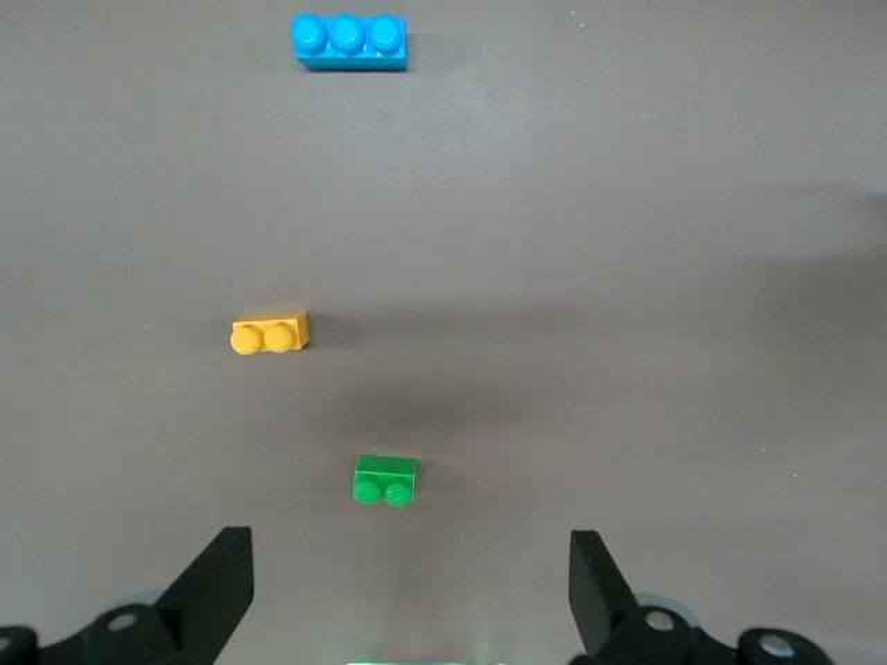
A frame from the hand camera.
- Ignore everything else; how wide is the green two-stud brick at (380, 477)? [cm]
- about 4.2cm
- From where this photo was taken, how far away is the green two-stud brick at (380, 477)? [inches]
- about 21.8in
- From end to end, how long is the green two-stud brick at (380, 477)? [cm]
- about 6.3cm
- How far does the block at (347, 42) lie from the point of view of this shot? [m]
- about 0.446m
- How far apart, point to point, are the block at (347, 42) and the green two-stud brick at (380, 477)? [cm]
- about 40.6cm
